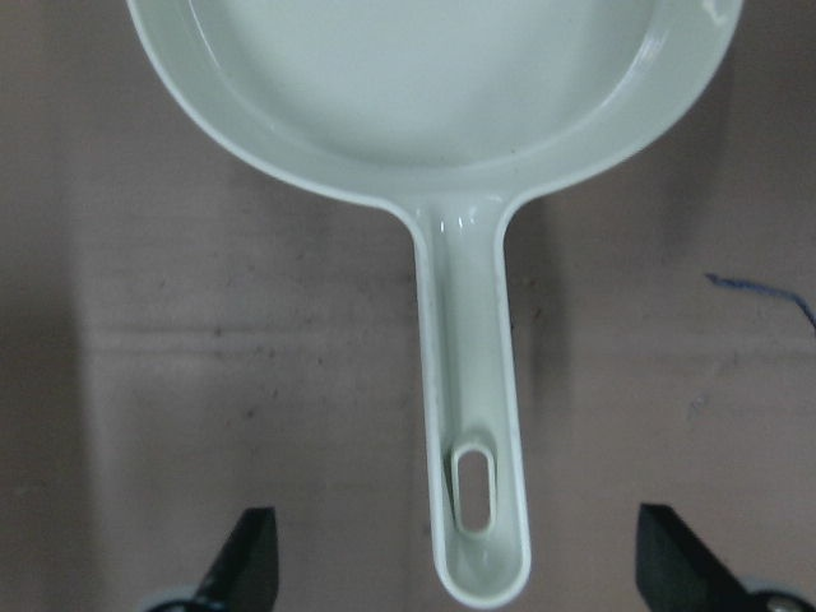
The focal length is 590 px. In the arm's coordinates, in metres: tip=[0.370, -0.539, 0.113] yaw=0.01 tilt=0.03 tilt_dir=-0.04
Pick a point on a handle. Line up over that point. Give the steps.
Handle: at (472, 417)
Spot straight below the gripper: (443, 470)
Error right in the image ≈ 0.010 m
Error up in the image ≈ 0.016 m
Image right, in the arm's axes = (cos(yaw), sin(yaw)) = (cos(0.01), sin(0.01)) = (1.000, 0.010)
Image up, in the arm's axes = (-sin(yaw), cos(yaw)) = (-0.010, 1.000)
Move = error right * image right + error up * image up = 0.010 * (1.000, 0.010) + 0.016 * (-0.010, 1.000) = (0.010, 0.016) m
New position = tip + move = (0.370, -0.539) + (0.010, 0.016) = (0.380, -0.523) m
Distance to move = sqrt(0.010^2 + 0.016^2) = 0.019 m
Lined up already (within 0.02 m)? 0.019 < 0.02, so yes
